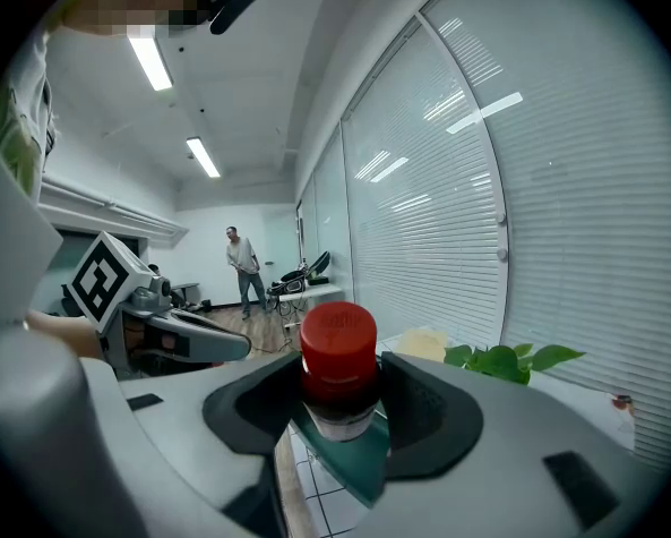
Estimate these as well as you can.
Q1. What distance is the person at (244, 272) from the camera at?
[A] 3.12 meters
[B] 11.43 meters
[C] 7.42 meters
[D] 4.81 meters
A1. A

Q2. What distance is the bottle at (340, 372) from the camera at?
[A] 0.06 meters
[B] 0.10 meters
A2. A

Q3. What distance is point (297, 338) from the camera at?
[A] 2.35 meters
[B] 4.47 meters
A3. A

